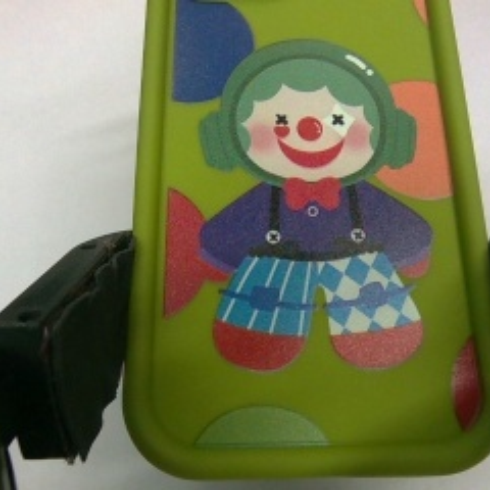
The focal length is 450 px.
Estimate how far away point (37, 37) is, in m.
0.267
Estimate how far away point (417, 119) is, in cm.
9.3
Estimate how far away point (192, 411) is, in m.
0.078
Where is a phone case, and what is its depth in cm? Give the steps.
Location: (313, 358)
Opposite edges: (137, 238), (484, 238)
Size in pixels = 484 - 137 = 347 px
Actual size ≈ 6.7 cm
Depth = focal length * actual size / size in pixels = 450 * 6.7 / 347 = 8.7 cm
